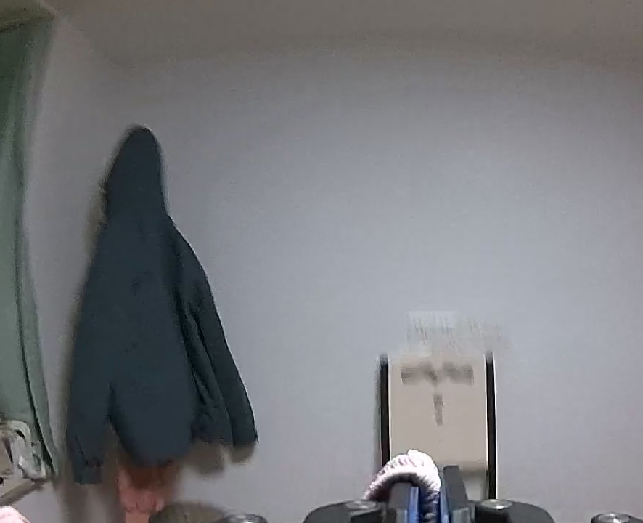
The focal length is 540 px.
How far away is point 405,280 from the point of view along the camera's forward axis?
1737 millimetres

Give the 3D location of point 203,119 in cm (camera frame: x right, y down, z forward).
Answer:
(-42.5, -50.3, 183.9)

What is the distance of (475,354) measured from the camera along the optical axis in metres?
1.682

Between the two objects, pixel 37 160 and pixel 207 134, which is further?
pixel 207 134

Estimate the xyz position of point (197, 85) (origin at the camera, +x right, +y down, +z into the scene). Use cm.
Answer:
(-46.3, -63.6, 185.0)

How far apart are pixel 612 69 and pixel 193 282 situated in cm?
159.4

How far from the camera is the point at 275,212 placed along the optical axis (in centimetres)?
179.6

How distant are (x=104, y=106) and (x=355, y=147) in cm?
92.7

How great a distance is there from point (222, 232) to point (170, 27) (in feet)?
2.360

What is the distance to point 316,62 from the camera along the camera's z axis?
5.903 feet

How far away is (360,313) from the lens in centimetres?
175.0

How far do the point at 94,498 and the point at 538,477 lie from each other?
5.177 ft

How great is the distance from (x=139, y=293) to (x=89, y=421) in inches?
14.67

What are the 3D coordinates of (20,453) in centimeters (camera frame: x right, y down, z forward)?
(-89.3, 49.1, 131.4)

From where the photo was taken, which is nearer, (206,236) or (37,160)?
(37,160)

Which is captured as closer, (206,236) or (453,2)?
(453,2)

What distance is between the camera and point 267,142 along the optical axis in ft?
5.929

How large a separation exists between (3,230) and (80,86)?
555mm

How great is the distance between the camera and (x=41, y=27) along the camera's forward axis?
1.386 metres

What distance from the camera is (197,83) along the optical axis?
6.070ft

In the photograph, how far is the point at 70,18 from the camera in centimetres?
148.9
